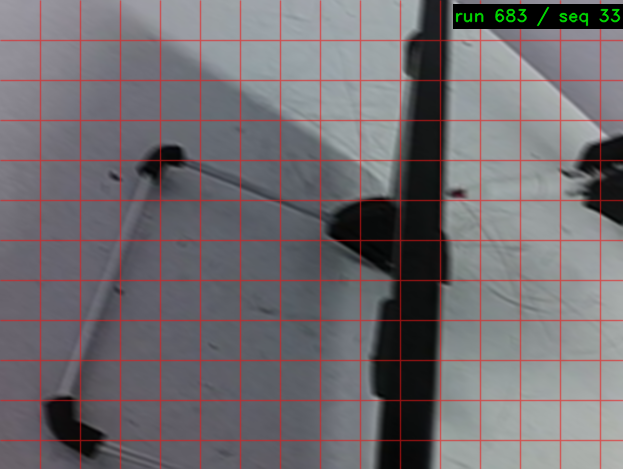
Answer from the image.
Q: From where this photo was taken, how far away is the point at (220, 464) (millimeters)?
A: About 264 millimetres.
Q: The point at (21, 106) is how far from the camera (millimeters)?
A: The depth is 318 millimetres.
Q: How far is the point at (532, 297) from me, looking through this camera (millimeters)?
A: Depth: 435 millimetres.
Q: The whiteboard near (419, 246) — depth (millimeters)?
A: Approximately 85 millimetres.
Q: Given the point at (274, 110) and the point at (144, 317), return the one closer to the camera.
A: The point at (144, 317) is nearer the lens.
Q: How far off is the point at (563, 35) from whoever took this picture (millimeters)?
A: Maybe 670 millimetres.
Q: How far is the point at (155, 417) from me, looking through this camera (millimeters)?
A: Close to 263 millimetres.
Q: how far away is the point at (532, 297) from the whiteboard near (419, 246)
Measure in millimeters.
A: Straight line: 376 millimetres.
